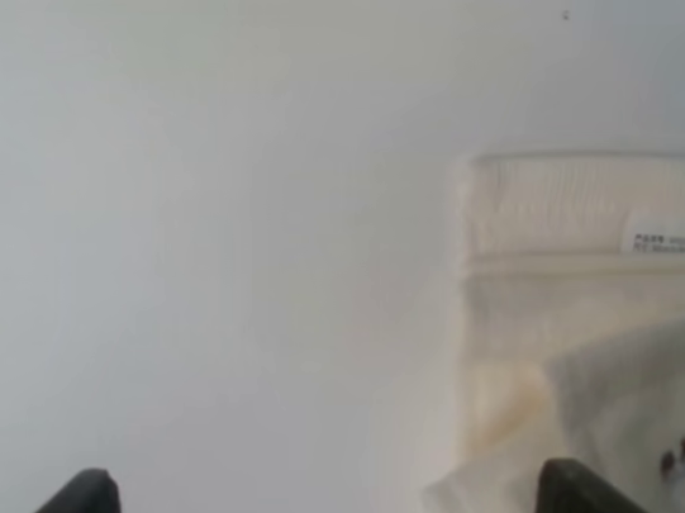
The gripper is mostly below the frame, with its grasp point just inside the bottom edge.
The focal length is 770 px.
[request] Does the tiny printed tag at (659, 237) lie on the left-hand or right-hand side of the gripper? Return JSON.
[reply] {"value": "right"}
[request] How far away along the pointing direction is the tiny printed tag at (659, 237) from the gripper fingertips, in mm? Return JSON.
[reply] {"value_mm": 77}
